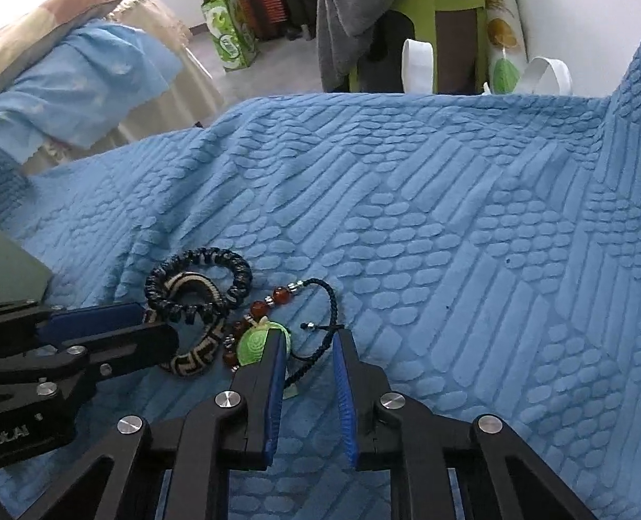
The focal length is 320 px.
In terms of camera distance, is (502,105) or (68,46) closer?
(502,105)

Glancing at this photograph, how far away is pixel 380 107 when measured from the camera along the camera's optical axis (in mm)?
215

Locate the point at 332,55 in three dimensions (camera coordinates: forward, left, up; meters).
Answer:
(0.637, -0.034, 0.476)

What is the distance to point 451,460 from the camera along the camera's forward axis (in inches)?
2.53

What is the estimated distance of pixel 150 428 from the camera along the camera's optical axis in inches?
2.56

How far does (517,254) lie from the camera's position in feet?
0.47

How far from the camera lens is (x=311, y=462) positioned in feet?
0.36

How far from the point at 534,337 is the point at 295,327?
4.44 inches

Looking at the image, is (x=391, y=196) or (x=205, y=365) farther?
(x=391, y=196)

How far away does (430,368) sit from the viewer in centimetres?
12.5

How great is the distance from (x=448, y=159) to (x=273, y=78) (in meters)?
1.15

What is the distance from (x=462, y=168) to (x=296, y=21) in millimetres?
1463

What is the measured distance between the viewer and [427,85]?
26.6cm

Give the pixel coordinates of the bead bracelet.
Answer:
[279,295]

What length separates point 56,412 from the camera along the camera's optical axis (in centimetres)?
5.8

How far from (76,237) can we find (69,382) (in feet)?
0.63

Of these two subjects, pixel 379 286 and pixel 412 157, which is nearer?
pixel 379 286

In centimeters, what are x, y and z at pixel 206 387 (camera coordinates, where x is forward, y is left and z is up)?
(13.1, 5.1, -5.8)
